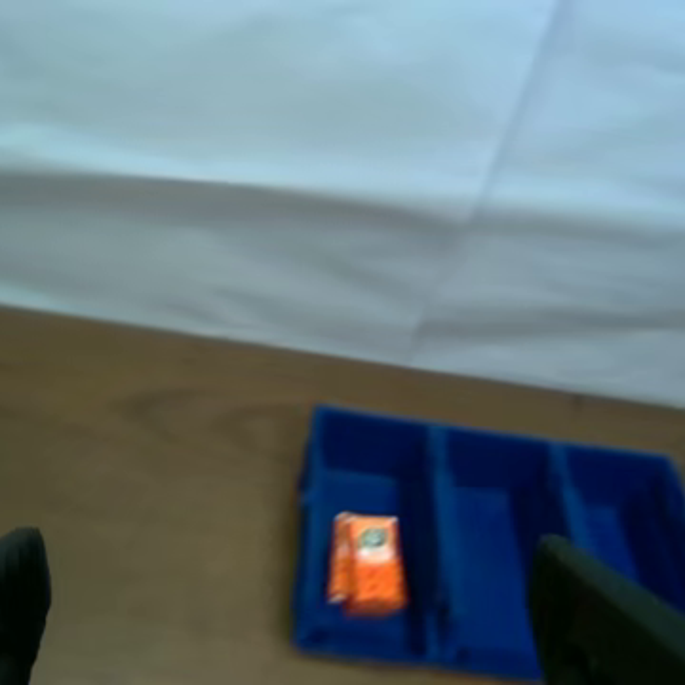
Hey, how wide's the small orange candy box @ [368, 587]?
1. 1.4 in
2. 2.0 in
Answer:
2
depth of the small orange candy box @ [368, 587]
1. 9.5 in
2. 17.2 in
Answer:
2
